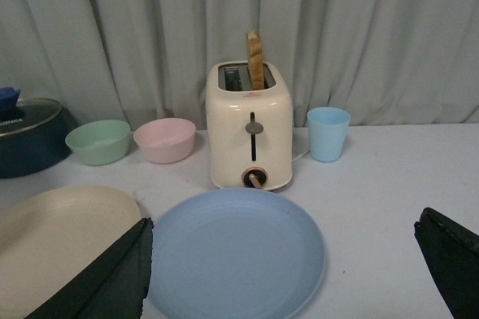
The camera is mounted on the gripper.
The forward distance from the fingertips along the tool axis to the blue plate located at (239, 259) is eight inches.
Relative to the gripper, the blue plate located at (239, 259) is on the left.
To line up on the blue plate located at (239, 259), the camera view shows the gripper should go down.
